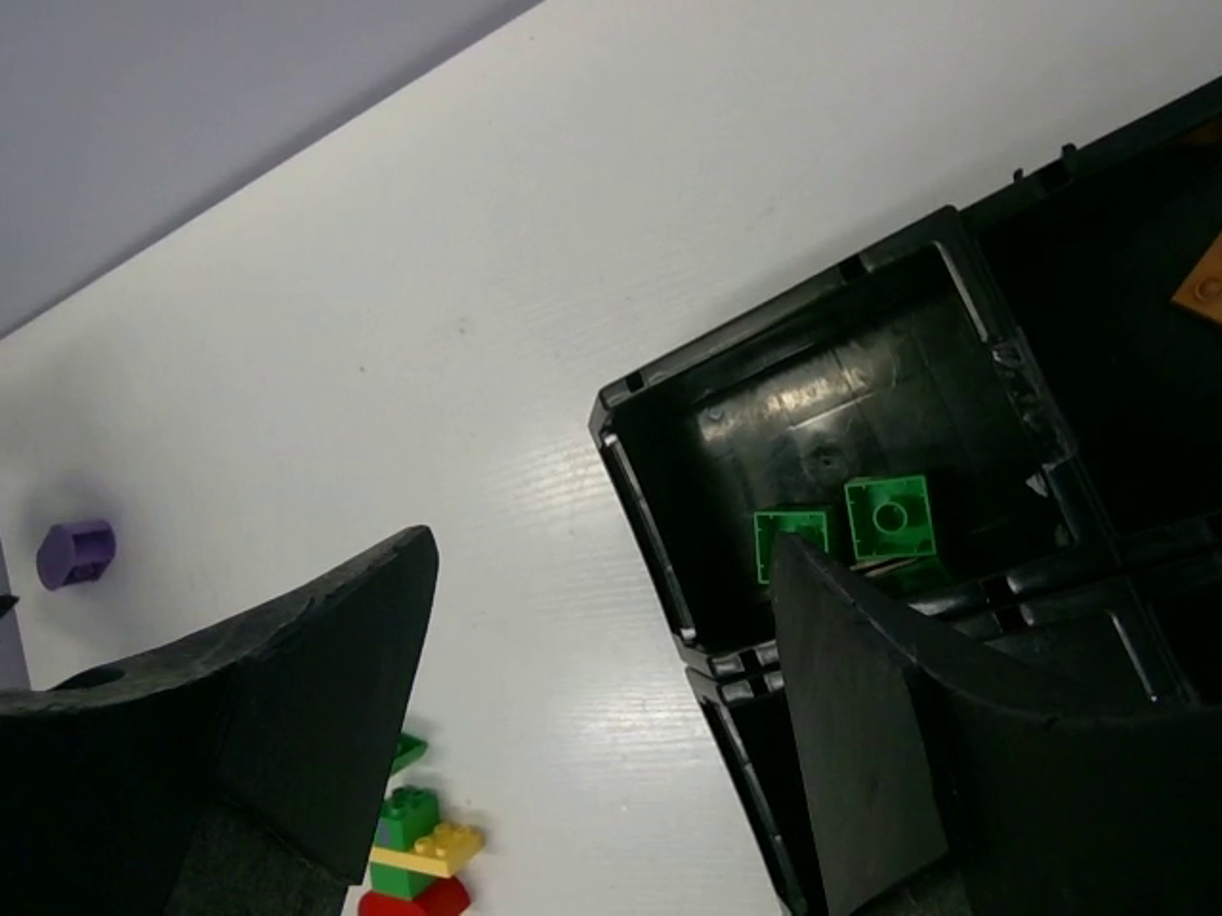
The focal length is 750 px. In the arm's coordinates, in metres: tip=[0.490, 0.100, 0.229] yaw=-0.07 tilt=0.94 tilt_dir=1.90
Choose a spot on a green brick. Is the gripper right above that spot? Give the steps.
Green brick: at (888, 506)
Going straight down, the gripper lands at: (842, 481)
Error right in the image: about 0.022 m
Error up in the image: about -0.009 m
Image right, in the arm's axes = (cos(yaw), sin(yaw)) = (cos(-0.07), sin(-0.07)) = (0.998, -0.070)
Image up, in the arm's axes = (-sin(yaw), cos(yaw)) = (0.070, 0.998)
Move = error right * image right + error up * image up = 0.022 * (0.998, -0.070) + (-0.009) * (0.070, 0.998) = (0.021, -0.011) m
Goal = tip + move = (0.490, 0.100) + (0.021, -0.011) = (0.511, 0.089) m
Length of the move = sqrt(0.021^2 + (-0.011)^2) = 0.024 m
Lined up (within 0.02 m)? 0.024 >= 0.02, so no
